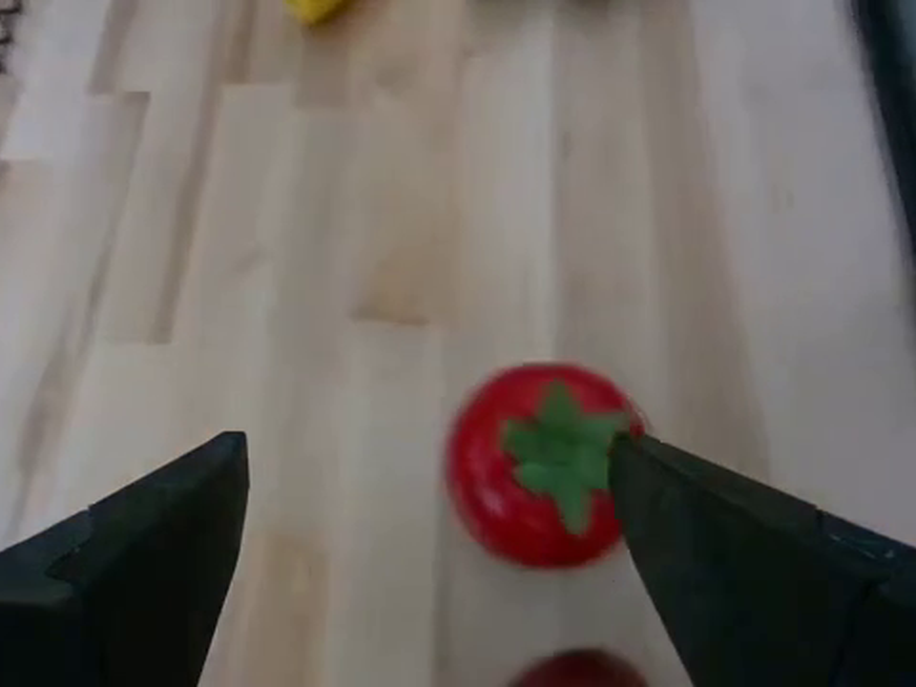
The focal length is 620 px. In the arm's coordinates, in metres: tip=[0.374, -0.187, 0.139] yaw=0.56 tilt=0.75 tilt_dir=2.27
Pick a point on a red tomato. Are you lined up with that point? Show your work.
Red tomato: at (512, 518)
Where the gripper would land if it went straight down: (449, 537)
Error right in the picture ~ 0.020 m
Error up in the picture ~ 0.000 m
Picture right, in the arm's axes = (cos(yaw), sin(yaw)) = (cos(0.56), sin(0.56)) = (0.847, 0.531)
Picture up, in the arm's axes = (-sin(yaw), cos(yaw)) = (-0.531, 0.847)
Move = error right * picture right + error up * picture up = 0.020 * (0.847, 0.531) + 0.000 * (-0.531, 0.847) = (0.017, 0.011) m
Target = tip + move = (0.374, -0.187) + (0.017, 0.011) = (0.391, -0.176) m
Length of the move = sqrt(0.017**2 + 0.011**2) = 0.02025 m
Lined up (within 0.02 m)? 0.02025 >= 0.02, so no
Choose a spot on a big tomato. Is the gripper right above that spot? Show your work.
Big tomato: at (542, 420)
Where the gripper would land if it went straight down: (449, 537)
Error right in the picture ~ 0.031 m
Error up in the picture ~ 0.028 m
Picture right, in the arm's axes = (cos(yaw), sin(yaw)) = (cos(0.56), sin(0.56)) = (0.847, 0.531)
Picture up, in the arm's axes = (-sin(yaw), cos(yaw)) = (-0.531, 0.847)
Move = error right * picture right + error up * picture up = 0.031 * (0.847, 0.531) + 0.028 * (-0.531, 0.847) = (0.011, 0.040) m
Target = tip + move = (0.374, -0.187) + (0.011, 0.040) = (0.385, -0.147) m
Length of the move = sqrt(0.011**2 + 0.040**2) = 0.041 m
Lined up (within 0.02 m)? 0.041 >= 0.02, so no
